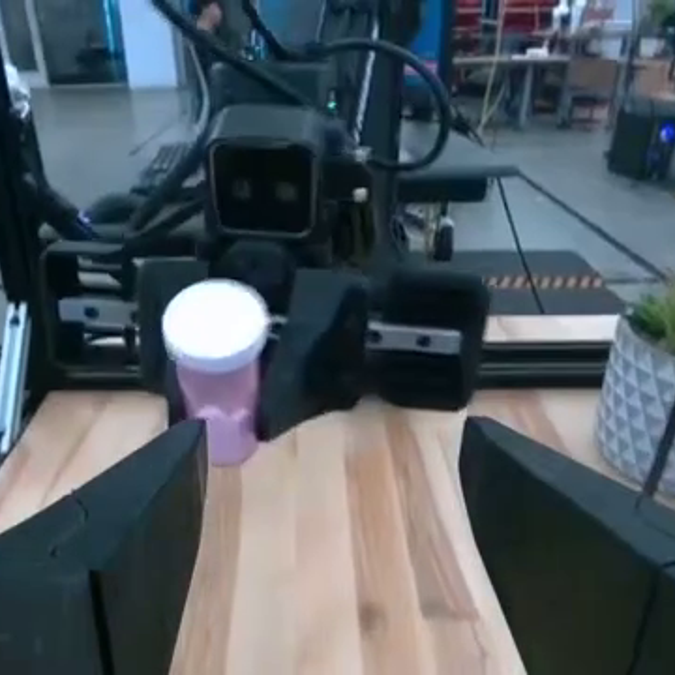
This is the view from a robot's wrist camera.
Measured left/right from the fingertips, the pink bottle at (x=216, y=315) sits twenty-eight millimetres to the left.
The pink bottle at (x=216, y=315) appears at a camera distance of one hundred sixty-four millimetres.
